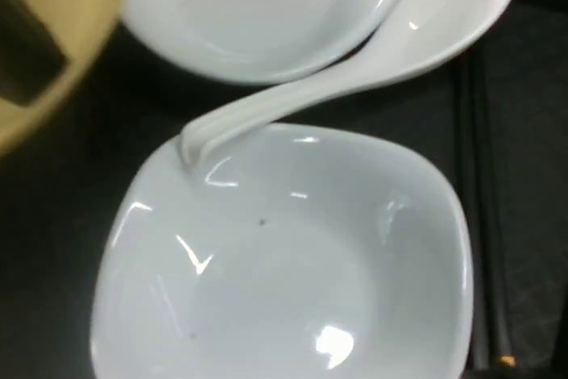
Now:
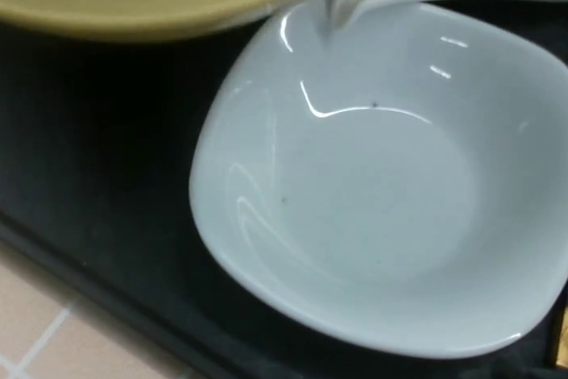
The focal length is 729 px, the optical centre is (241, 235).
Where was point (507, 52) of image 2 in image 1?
[357, 151]
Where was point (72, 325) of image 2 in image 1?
out of view
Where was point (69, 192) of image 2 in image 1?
out of view
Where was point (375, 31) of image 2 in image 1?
[237, 156]
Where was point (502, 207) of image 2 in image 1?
[387, 295]
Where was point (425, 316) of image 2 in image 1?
out of view
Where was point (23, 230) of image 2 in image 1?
out of view
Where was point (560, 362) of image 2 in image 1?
out of view
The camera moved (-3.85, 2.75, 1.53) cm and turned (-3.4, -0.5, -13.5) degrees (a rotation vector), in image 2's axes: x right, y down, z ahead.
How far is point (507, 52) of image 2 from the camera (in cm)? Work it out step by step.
Match in image 1: (357, 151)
Lens distortion: small
Without the rotation = (357, 151) rotated by (3.4, 0.5, 13.5) degrees = (386, 138)
Parallax in x = 386 - 507 = -121 px
Pixels from centre = 386 - 241 = 145 px
Depth = (focal length * move right - pixels from centre * move ahead) / parallax = (729 * (-3.85) - 145 * 1.53) / (-121) = (-2806.65 - 221.85) / (-121) = -3028.5 / (-121) = 25.0 cm
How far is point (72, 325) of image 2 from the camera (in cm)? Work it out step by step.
Match in image 1: out of view, so can't triangulate
Depth: about 25.1 cm
